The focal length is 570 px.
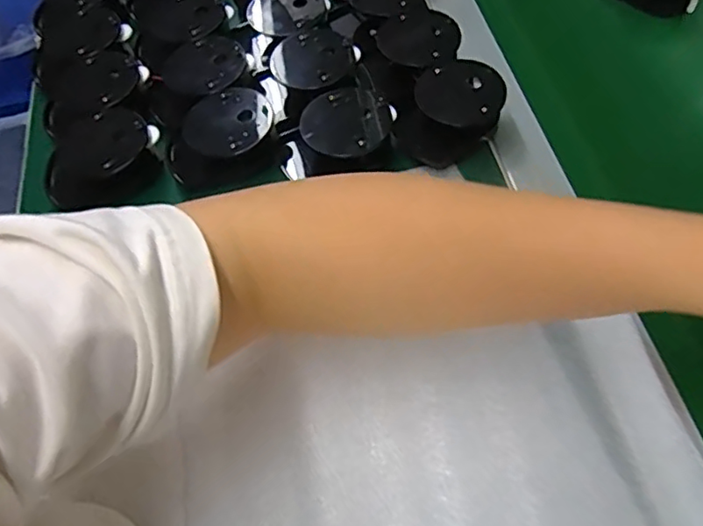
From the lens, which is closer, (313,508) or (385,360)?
(313,508)

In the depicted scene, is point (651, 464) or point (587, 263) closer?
point (587, 263)

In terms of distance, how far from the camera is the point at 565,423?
0.305 meters

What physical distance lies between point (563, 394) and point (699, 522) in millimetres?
84

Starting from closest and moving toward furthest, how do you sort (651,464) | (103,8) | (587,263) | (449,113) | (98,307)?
1. (98,307)
2. (587,263)
3. (651,464)
4. (449,113)
5. (103,8)

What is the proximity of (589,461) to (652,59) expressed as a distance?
932mm

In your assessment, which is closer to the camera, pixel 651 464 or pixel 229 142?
pixel 651 464

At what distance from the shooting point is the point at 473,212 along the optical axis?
0.246 m

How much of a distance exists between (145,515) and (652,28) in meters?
1.060

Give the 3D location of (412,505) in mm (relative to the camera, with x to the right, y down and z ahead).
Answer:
(31, 123, 293)

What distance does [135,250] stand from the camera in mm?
221

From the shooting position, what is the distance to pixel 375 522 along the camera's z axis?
291mm

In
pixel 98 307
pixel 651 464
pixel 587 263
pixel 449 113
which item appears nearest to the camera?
pixel 98 307

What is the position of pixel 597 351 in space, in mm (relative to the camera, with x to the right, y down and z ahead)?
(142, 51, 326)

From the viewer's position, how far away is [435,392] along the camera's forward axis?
321 mm

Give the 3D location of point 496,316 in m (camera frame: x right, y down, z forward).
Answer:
(0.069, 0.025, 0.269)

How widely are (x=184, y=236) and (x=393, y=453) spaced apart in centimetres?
16.1

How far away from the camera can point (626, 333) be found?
0.332 m

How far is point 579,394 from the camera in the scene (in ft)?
1.027

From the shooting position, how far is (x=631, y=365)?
321 mm

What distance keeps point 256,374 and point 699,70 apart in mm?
1022

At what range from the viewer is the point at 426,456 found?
30.4cm

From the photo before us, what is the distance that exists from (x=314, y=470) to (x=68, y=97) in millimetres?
341
